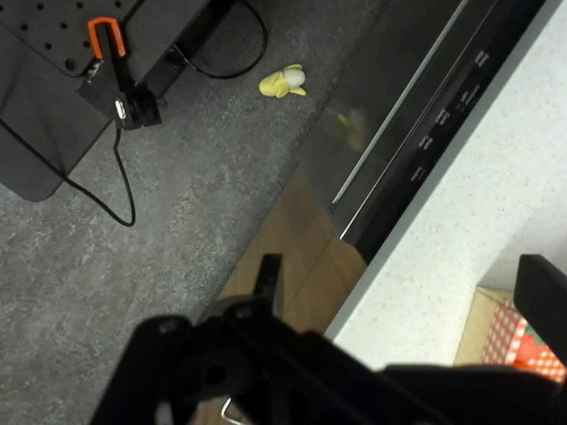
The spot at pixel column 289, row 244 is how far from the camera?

0.775 m

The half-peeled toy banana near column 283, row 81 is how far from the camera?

1.110 m

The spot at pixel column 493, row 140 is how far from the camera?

0.396 m

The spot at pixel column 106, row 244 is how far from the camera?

1.205 m

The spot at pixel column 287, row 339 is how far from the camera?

0.097 m

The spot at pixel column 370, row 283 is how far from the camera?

0.428 m

